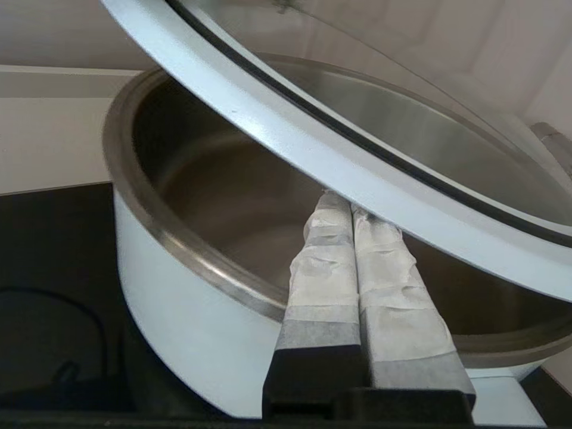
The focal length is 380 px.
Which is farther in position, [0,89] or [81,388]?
[0,89]

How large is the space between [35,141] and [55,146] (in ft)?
0.066

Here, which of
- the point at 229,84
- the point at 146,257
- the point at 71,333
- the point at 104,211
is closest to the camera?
the point at 229,84

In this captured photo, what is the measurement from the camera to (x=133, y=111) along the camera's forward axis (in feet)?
0.745

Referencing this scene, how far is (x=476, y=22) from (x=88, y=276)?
42.9 cm

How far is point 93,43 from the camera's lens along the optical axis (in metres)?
0.495

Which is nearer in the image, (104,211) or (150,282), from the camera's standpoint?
(150,282)

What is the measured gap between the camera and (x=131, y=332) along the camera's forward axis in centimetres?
25.4

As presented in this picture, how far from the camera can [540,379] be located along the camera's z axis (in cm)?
26.6

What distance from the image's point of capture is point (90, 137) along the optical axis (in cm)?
42.5

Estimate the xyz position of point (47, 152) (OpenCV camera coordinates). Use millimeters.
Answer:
(-230, -60, 392)

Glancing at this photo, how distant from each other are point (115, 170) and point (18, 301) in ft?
0.483

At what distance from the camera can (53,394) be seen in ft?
0.720

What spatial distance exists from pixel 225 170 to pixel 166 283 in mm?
183

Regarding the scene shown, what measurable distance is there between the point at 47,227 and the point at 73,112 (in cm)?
19.6

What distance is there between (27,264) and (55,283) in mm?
28

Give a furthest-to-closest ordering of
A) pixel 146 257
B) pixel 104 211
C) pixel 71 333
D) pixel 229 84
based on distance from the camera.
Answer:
pixel 104 211 > pixel 71 333 > pixel 146 257 > pixel 229 84

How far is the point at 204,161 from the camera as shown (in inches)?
13.18

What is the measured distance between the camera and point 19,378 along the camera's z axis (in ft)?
0.733

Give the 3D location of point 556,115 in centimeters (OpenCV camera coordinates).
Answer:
(24.7, -9.0, 32.8)

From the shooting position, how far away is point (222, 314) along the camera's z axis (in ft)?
0.528

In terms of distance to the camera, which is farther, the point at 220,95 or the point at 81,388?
the point at 81,388

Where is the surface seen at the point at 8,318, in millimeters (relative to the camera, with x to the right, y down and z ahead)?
(-170, 64, 250)
